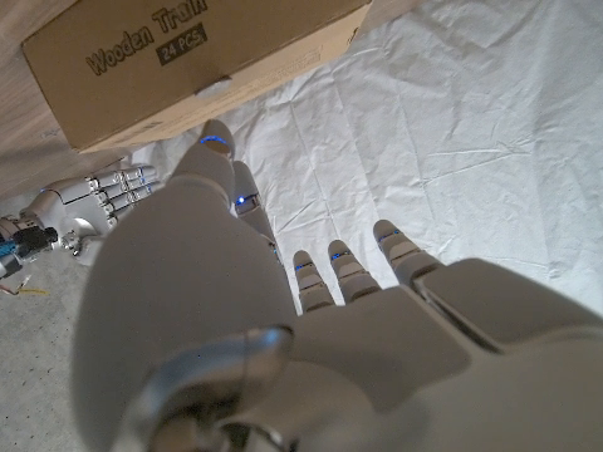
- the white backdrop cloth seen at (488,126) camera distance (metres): 0.658
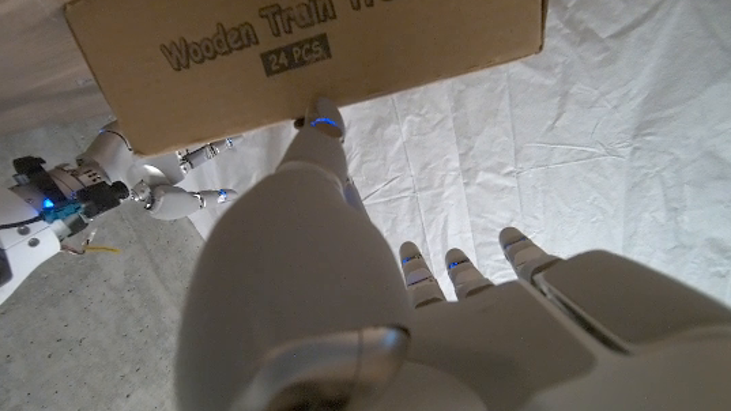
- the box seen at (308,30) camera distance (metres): 0.133
